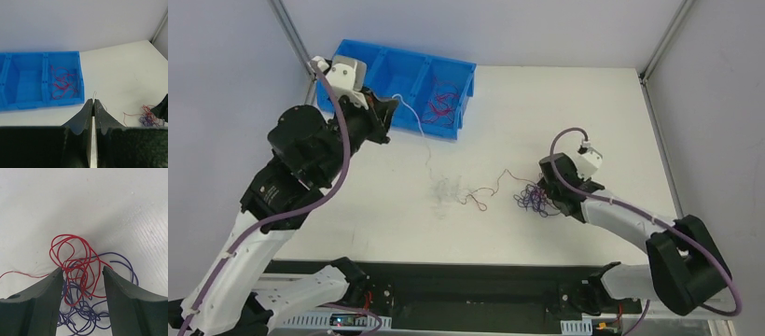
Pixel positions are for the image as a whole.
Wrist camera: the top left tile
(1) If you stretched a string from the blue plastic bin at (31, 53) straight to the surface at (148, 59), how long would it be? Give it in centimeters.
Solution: about 66.6 centimeters
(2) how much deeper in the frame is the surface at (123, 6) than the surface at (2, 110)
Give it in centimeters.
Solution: about 12.0 centimeters
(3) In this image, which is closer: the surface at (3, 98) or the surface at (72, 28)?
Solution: the surface at (3, 98)
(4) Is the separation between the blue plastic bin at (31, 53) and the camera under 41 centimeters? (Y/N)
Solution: N
